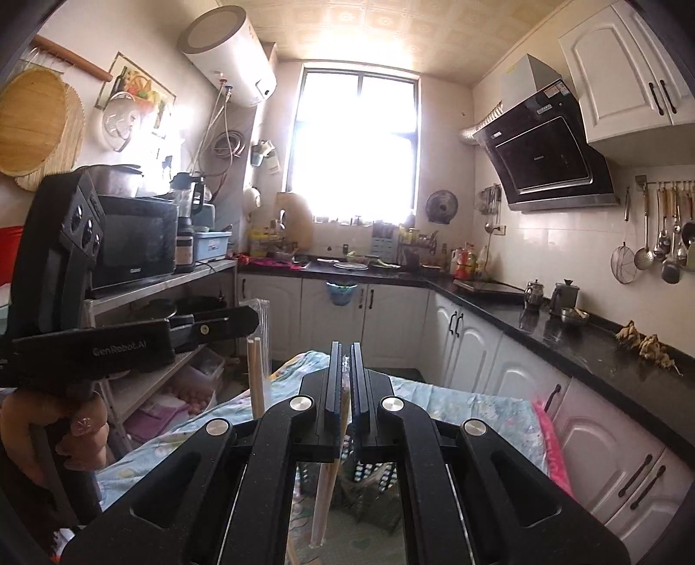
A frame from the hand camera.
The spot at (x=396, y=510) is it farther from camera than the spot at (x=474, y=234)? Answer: Nope.
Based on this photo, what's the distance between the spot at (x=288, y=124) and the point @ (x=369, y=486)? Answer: Approx. 244.5 cm.
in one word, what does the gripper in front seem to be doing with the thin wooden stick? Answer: holding
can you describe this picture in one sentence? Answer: it's a wide-angle view of a home kitchen with white cabinets, dark counters and a bright window, with black gripper jaws in front and a hand holding another gripper on the left.
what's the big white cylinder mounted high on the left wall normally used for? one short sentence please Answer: it looks like a water heater, which heats water for the home.
